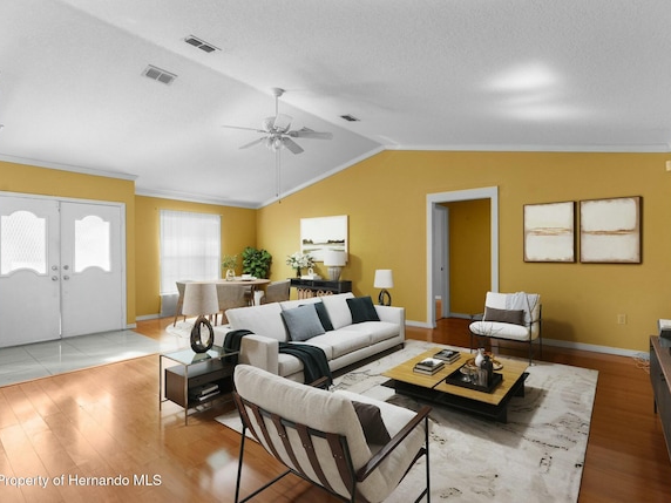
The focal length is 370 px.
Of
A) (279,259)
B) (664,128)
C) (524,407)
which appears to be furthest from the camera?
(279,259)

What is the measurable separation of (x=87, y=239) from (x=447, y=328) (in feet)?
20.9

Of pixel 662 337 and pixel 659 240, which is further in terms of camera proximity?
pixel 659 240

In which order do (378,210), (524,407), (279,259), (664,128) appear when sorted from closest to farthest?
(524,407) → (664,128) → (378,210) → (279,259)

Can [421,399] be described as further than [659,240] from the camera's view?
No

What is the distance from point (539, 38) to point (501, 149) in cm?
363

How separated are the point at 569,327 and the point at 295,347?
4.06 meters

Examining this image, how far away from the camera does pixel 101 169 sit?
20.1ft

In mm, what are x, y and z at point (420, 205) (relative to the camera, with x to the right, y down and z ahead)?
(1532, -828, 6726)

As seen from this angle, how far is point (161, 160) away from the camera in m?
6.14

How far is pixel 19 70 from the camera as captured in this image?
11.6 feet

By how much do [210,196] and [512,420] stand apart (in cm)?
747

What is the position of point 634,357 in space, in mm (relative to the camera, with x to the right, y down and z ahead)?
(3826, 1357, 4856)

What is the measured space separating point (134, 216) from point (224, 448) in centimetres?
539

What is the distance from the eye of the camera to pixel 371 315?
17.3ft

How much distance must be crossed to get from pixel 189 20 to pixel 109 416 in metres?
3.33

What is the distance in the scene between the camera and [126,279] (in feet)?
21.3

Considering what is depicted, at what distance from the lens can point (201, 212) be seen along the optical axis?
27.9 ft

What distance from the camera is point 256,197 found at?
29.6 feet

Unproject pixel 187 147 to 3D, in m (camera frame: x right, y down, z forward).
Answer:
(-2.39, -1.67, 5.83)

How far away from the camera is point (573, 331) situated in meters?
5.31

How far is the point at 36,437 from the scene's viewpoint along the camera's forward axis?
107 inches
